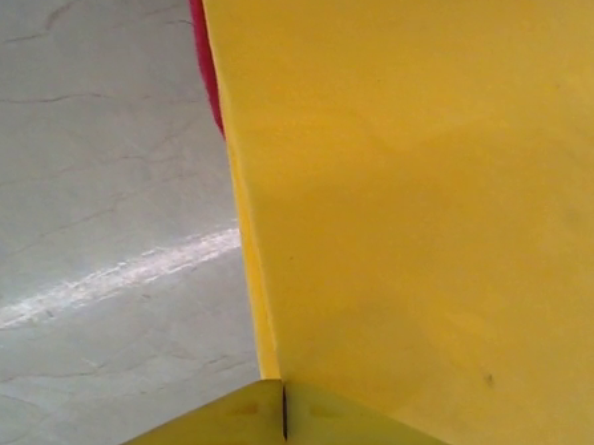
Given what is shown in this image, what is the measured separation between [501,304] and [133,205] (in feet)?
0.417

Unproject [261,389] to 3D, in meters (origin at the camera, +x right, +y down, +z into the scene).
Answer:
(-0.006, 0.027, 0.085)

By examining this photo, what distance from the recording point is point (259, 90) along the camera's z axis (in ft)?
0.455

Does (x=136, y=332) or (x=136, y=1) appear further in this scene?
(x=136, y=332)

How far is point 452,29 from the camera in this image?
0.480 ft

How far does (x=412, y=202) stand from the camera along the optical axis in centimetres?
14.3

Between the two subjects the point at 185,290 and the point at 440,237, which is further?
the point at 185,290

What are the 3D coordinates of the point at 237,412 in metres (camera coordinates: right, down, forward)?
(-0.009, 0.029, 0.078)

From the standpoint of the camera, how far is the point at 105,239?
0.632 ft

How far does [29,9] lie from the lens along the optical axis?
0.157 m

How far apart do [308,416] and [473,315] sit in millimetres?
81

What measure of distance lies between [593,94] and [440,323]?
80 millimetres

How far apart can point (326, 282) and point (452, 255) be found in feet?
0.121

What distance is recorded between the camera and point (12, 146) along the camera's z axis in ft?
0.570

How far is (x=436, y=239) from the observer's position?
0.143 m

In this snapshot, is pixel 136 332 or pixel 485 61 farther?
pixel 136 332

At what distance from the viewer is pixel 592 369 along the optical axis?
0.485ft

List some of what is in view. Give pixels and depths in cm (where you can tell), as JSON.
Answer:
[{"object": "red strip", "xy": [199, 25]}, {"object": "flat yellow sheet", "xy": [455, 158], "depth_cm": 14.7}]
